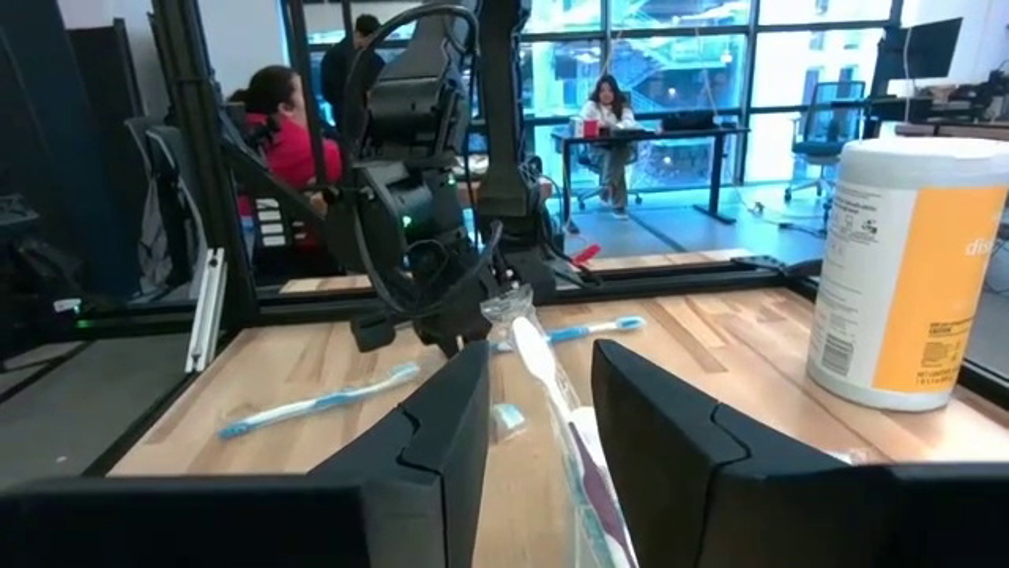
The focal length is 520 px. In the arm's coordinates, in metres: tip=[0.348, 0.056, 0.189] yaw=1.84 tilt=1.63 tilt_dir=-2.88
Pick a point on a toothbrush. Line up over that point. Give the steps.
Toothbrush: at (404, 373)
Spot straight below the gripper: below the image
Error right in the image ≈ -0.126 m
Error up in the image ≈ 0.367 m
Image right, in the arm's axes = (cos(yaw), sin(yaw)) = (cos(1.84), sin(1.84)) = (-0.266, 0.964)
Image up, in the arm's axes = (-sin(yaw), cos(yaw)) = (-0.964, -0.266)
Move = error right × image right + error up × image up = -0.126 × (-0.266, 0.964) + 0.367 × (-0.964, -0.266) = (-0.320, -0.219) m
Target = tip + move = (0.348, 0.056) + (-0.320, -0.219) = (0.028, -0.163) m
Distance to move = √((-0.320)² + (-0.219)²) = 0.388 m
Lined up already (within 0.02 m)? 0.388 ≥ 0.02, so no
